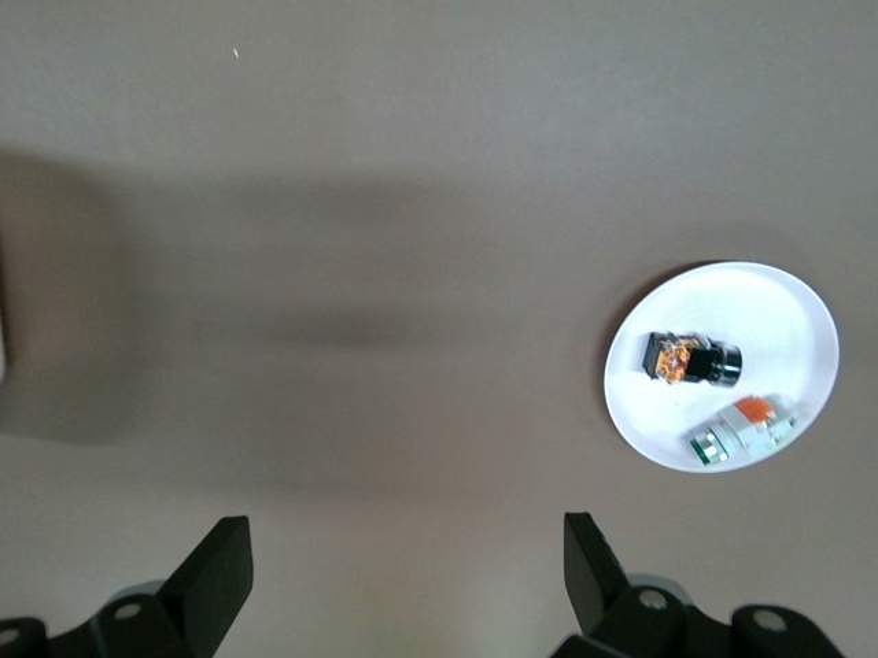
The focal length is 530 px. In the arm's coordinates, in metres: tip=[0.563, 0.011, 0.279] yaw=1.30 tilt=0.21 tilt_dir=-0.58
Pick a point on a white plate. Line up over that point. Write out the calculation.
White plate: at (781, 302)
Going straight down, the gripper lands at: (447, 295)
Offset right in the picture ~ 0.264 m
Offset up in the picture ~ -0.002 m
Picture right, in the arm's axes = (cos(yaw), sin(yaw)) = (cos(1.30), sin(1.30)) = (0.267, 0.964)
Picture up, in the arm's axes = (-sin(yaw), cos(yaw)) = (-0.964, 0.267)
Move = offset right * picture right + offset up * picture up = 0.264 * (0.267, 0.964) + (-0.002) * (-0.964, 0.267) = (0.072, 0.254) m
Goal = tip + move = (0.563, 0.011) + (0.072, 0.254) = (0.635, 0.265) m
Length of the move = sqrt(0.072**2 + 0.254**2) = 0.264 m
Already lined up (within 0.02 m)? 0.264 >= 0.02, so no
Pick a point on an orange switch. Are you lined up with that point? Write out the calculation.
Orange switch: at (692, 361)
Going straight down, the gripper lands at: (447, 295)
Offset right in the picture ~ 0.191 m
Offset up in the picture ~ -0.044 m
Picture right, in the arm's axes = (cos(yaw), sin(yaw)) = (cos(1.30), sin(1.30)) = (0.267, 0.964)
Picture up, in the arm's axes = (-sin(yaw), cos(yaw)) = (-0.964, 0.267)
Move = offset right * picture right + offset up * picture up = 0.191 * (0.267, 0.964) + (-0.044) * (-0.964, 0.267) = (0.093, 0.172) m
Goal = tip + move = (0.563, 0.011) + (0.093, 0.172) = (0.656, 0.183) m
Length of the move = sqrt(0.093**2 + 0.172**2) = 0.196 m
Lined up (within 0.02 m)? 0.196 >= 0.02, so no
